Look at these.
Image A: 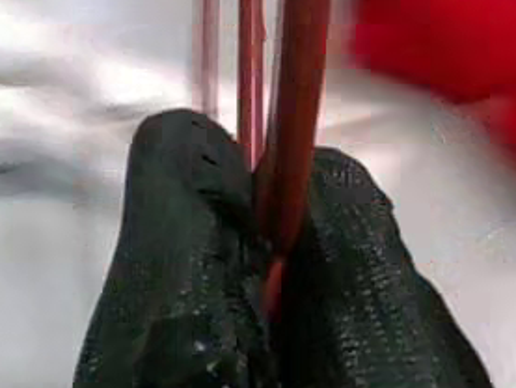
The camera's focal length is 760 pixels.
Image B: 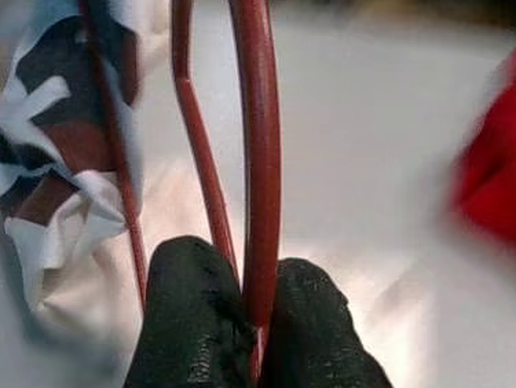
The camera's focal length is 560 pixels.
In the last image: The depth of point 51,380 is 21 cm.
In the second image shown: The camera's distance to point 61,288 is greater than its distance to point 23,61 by 3 cm.
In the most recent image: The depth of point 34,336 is 23 cm.
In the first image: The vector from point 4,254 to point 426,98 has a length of 21 cm.
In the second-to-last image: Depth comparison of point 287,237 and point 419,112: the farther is point 419,112.
